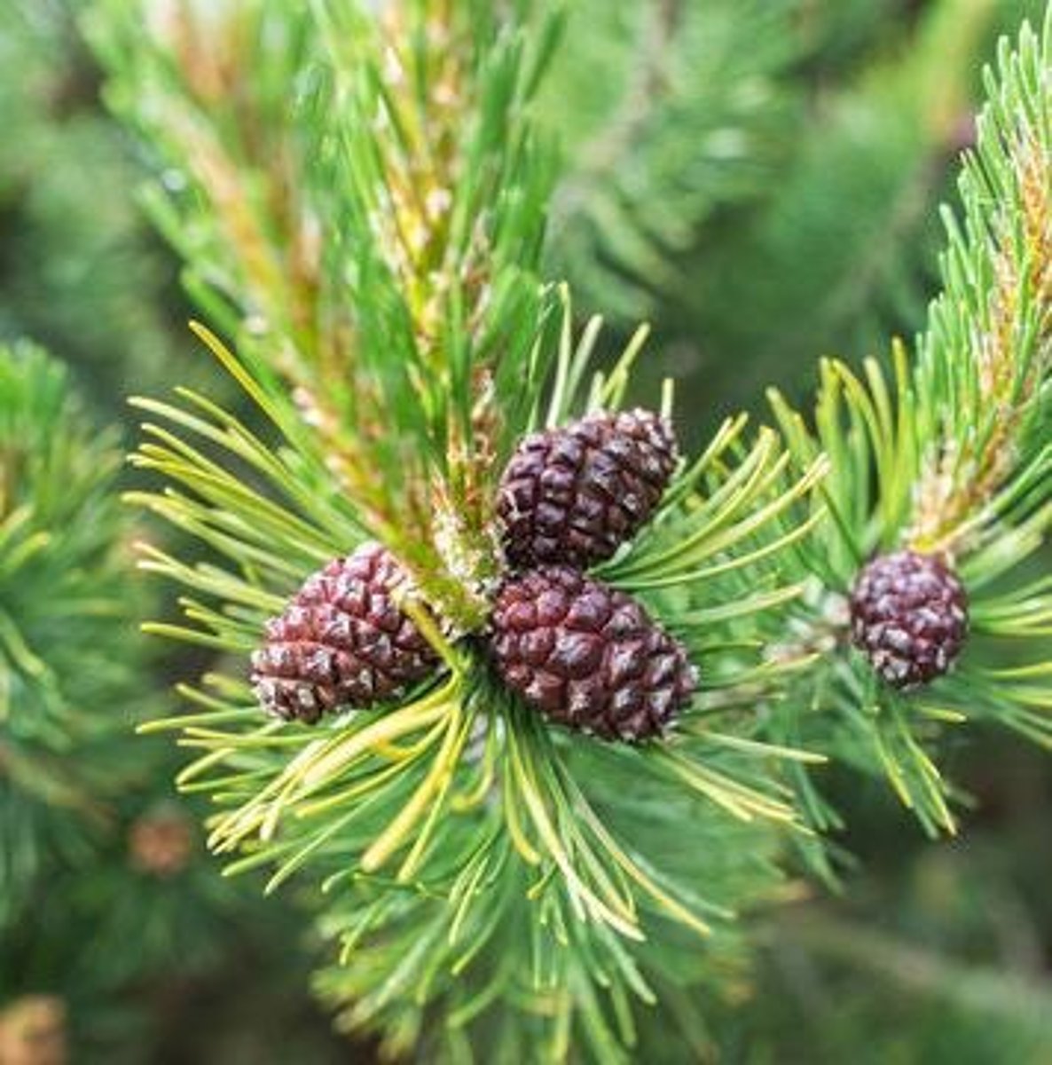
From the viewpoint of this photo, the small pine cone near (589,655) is 36.6 cm away.
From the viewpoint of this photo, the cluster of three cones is 36.7 cm away.
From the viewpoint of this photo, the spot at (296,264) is 30.8 cm away.
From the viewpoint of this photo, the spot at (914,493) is 41.3 cm away.
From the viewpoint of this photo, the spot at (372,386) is 32.9 cm away.
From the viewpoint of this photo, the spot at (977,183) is 37.8 cm away.
